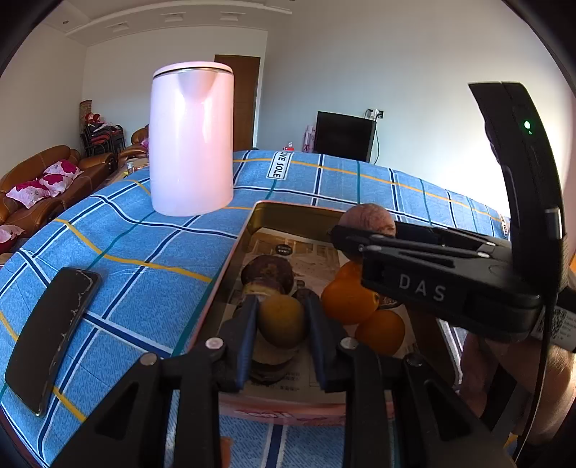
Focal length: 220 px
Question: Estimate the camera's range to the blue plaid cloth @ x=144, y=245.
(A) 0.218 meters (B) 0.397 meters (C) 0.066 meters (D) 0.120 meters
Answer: (A)

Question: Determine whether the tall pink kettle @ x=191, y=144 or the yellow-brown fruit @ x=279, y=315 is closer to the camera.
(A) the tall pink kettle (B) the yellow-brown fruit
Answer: (B)

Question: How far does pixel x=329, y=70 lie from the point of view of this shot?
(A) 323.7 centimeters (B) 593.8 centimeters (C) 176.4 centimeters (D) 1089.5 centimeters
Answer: (C)

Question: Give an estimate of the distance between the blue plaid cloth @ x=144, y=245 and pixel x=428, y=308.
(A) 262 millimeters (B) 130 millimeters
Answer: (A)

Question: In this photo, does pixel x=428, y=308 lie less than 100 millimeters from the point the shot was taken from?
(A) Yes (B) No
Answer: (A)

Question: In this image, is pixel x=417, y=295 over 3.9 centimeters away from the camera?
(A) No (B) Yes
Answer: (B)

